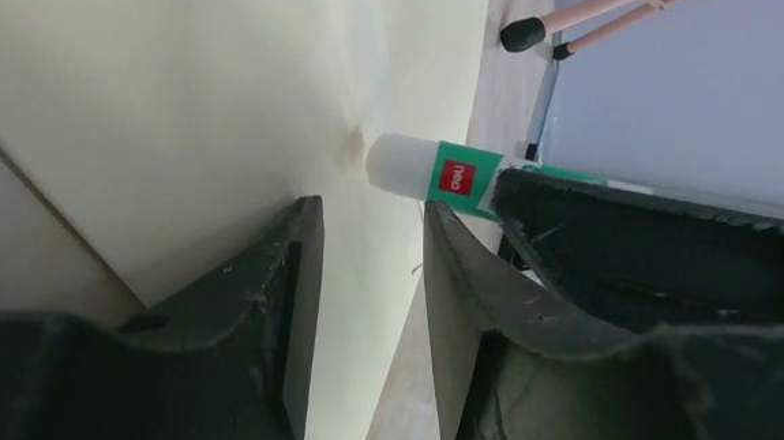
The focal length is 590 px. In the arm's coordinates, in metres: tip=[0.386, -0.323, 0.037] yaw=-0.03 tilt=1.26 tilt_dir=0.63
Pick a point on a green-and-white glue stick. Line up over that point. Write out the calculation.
Green-and-white glue stick: pixel (420, 169)
Spot straight below the gripper: (300, 204)
Error right in the picture ~ 0.024 m
Error up in the picture ~ 0.006 m
Picture right, in the arm's axes = (cos(yaw), sin(yaw)) = (cos(-0.03), sin(-0.03)) = (1.000, -0.030)
Picture up, in the arm's axes = (-sin(yaw), cos(yaw)) = (0.030, 1.000)
Move = error right * picture right + error up * picture up = 0.024 * (1.000, -0.030) + 0.006 * (0.030, 1.000) = (0.024, 0.005) m
Target = tip + move = (0.386, -0.323) + (0.024, 0.005) = (0.410, -0.318) m
Distance to move = sqrt(0.024**2 + 0.005**2) = 0.025 m
Lined up before the move (within 0.02 m)? 0.025 >= 0.02, so no
